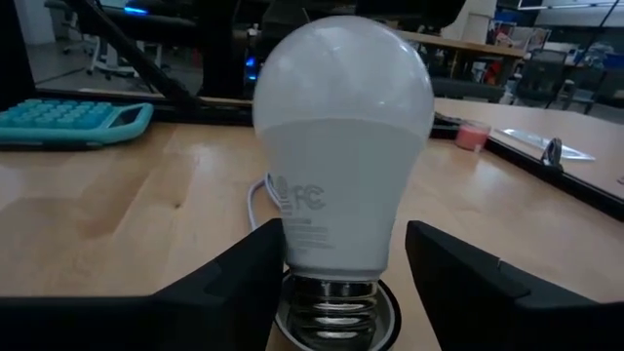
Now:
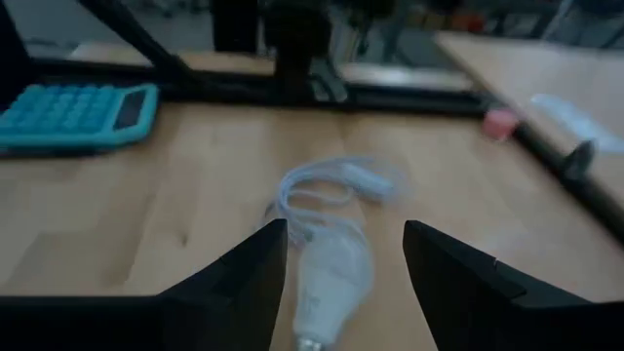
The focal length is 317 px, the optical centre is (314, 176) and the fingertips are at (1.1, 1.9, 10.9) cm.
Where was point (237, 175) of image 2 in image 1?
[228, 166]
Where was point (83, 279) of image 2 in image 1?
[66, 229]
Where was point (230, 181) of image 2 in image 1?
[221, 170]
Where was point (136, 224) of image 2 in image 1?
[127, 194]
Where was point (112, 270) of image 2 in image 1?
[101, 223]
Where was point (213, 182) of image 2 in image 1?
[205, 170]
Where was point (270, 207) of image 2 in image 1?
[260, 185]
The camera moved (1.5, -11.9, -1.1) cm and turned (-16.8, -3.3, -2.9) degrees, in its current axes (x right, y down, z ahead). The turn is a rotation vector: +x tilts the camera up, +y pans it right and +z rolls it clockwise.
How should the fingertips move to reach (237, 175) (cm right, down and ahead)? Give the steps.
In image 1: (228, 166)
Lens distortion: small
Corrected for the turn = (228, 166) rotated by (16.8, 3.3, 2.9) degrees = (246, 66)
Shift in y = 66 - 175 = -109 px
Pixels from centre = 66 - 176 = -110 px
Depth = (focal length × move down - pixels from centre × move ahead) / shift = (317 × (-11.9) - (-110) × (-1.1)) / (-109) = (-3772.3 - 121) / (-109) = -3893.3 / (-109) = 35.7 cm
Right of the camera = (x - centre x) × depth / focal length = (237 - 314) × 35.7 / 317 = -8.7 cm
Down from the camera = (y - centre y) × depth / focal length = (175 - 176) × 35.7 / 317 = -0.1 cm
Offset = (right, down, depth) - fingertips = (-8.7, -0.1, 35.7) - (1.1, 1.9, 10.9) = (-9.8, -2.0, 24.8) cm
Would the fingertips close on that exact spot? no
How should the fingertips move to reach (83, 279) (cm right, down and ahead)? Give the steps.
In image 1: (66, 229)
Lens distortion: small
Corrected for the turn = (66, 229) rotated by (16.8, 3.3, 2.9) degrees = (94, 123)
Shift in y = 123 - 279 = -156 px
Pixels from centre = 123 - 176 = -53 px
Depth = (focal length × move down - pixels from centre × move ahead) / shift = (317 × (-11.9) - (-53) × (-1.1)) / (-156) = (-3772.3 - 58.3) / (-156) = -3830.6 / (-156) = 24.6 cm
Right of the camera ≈ -18.2 cm
Down from the camera ≈ 8.1 cm
Offset = (right, down, depth) - fingertips = (-18.2, 8.1, 24.6) - (1.1, 1.9, 10.9) = (-19.3, 6.2, 13.7) cm
Would the fingertips close on that exact spot? no
